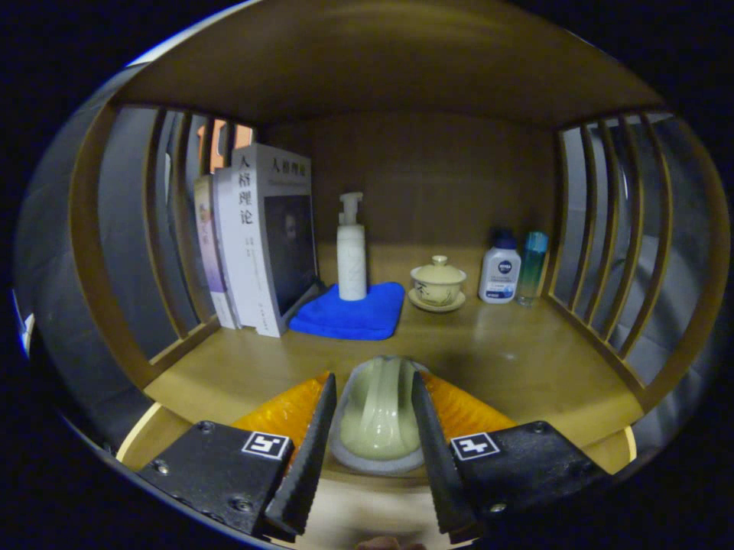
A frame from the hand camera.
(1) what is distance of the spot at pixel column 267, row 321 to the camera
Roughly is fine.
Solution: about 12 inches
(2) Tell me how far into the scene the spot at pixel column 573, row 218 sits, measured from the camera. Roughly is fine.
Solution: about 11 inches
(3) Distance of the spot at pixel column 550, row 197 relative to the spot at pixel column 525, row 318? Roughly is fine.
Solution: about 9 inches
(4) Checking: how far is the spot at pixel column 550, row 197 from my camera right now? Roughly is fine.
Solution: about 13 inches
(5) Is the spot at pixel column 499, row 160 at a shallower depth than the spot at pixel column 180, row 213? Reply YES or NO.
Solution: NO
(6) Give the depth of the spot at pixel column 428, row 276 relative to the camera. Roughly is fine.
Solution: about 13 inches
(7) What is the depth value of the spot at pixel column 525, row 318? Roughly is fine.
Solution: about 13 inches
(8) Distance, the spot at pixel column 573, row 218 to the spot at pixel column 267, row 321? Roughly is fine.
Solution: about 19 inches
